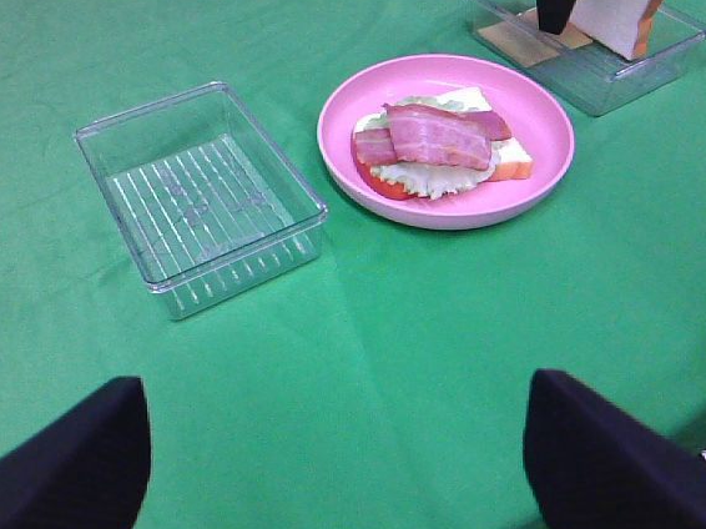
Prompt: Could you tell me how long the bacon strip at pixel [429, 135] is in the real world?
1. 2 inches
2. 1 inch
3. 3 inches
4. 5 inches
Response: 3. 3 inches

